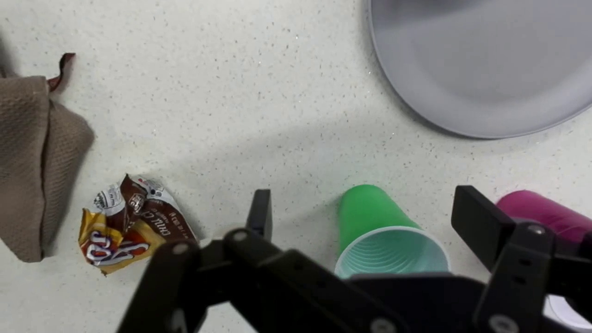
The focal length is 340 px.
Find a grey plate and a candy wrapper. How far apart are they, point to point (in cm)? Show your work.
Grey plate: pixel (486, 59), depth ≈ 32.0 cm
Candy wrapper: pixel (132, 218), depth ≈ 32.6 cm
Gap across the image ≈ 37.1 cm
Depth gap = 32.6 − 32.0 = 0.6 cm
Distance = √(gap across the image² + depth gap²) = √(37.1² + 0.6²) = 37.1 cm
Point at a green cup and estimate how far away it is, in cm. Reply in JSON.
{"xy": [385, 244], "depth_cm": 32.3}
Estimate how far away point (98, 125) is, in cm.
34.5
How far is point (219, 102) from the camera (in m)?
0.337
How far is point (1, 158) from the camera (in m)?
0.334
